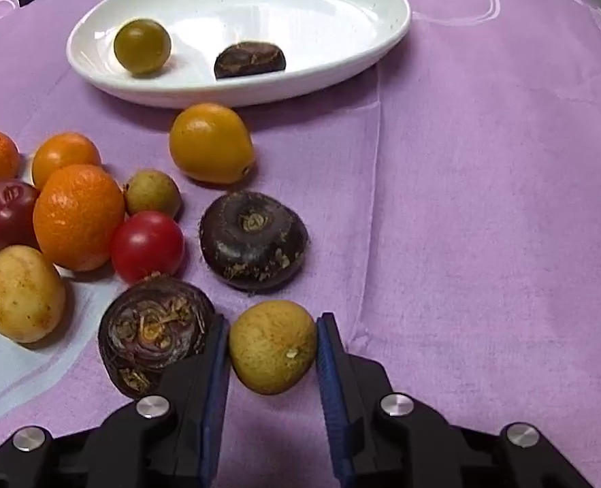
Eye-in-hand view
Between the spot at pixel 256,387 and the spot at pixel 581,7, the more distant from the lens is the spot at pixel 581,7.
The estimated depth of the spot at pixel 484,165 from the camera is 7.7 inches.
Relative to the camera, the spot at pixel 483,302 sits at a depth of 6.0 inches.
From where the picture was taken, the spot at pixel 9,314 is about 5.1 inches away.
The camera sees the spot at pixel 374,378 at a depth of 3.5 inches.
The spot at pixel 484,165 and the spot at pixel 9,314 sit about 8.9 inches from each other.
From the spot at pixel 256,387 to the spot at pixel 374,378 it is 1.6 inches.
